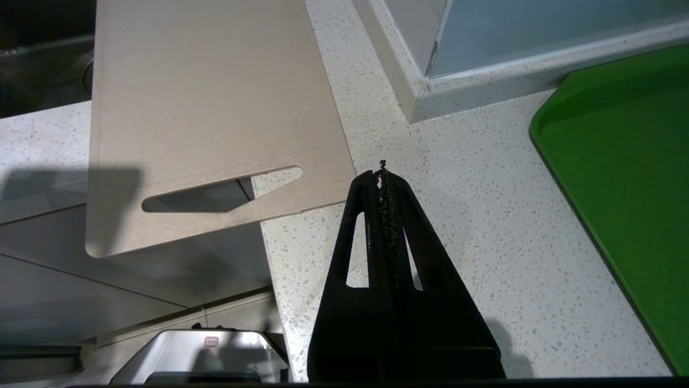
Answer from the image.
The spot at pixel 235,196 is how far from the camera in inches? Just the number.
12.8
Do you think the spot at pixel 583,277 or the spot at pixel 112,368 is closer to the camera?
spot at pixel 583,277
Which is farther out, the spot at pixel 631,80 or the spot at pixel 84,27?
spot at pixel 84,27
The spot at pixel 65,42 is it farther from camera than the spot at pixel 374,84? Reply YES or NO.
YES
